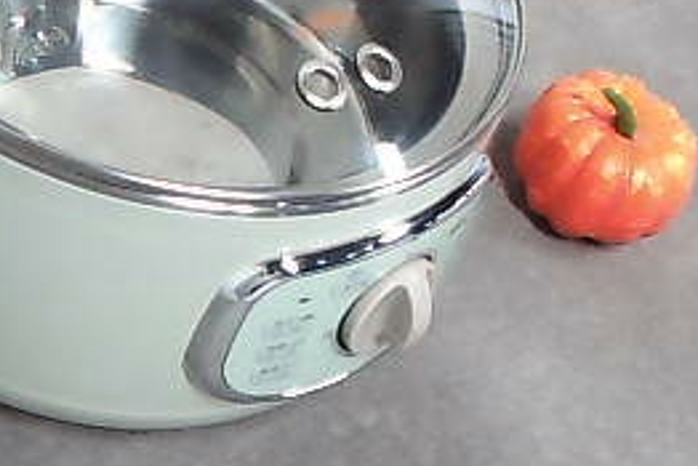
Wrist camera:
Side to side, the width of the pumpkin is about 8 cm.
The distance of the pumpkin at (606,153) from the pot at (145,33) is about 21 cm.
